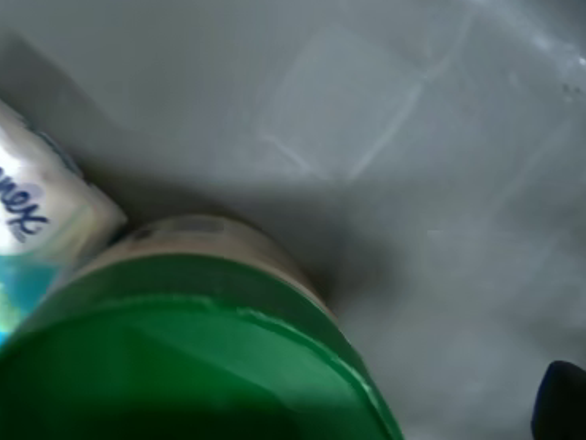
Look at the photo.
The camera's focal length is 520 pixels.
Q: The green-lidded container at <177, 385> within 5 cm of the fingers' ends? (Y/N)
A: Y
